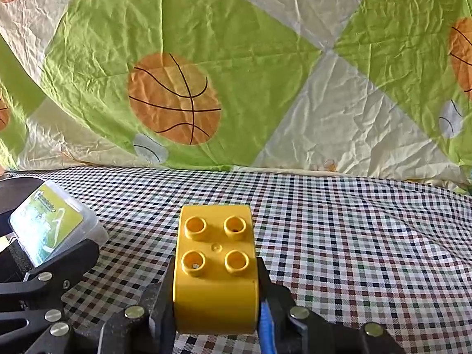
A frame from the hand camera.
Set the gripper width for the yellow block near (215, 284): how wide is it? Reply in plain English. It's about 3.1cm across.
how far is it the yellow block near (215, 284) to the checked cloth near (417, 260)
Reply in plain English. 26.0cm
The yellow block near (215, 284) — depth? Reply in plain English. About 8.8cm from the camera.
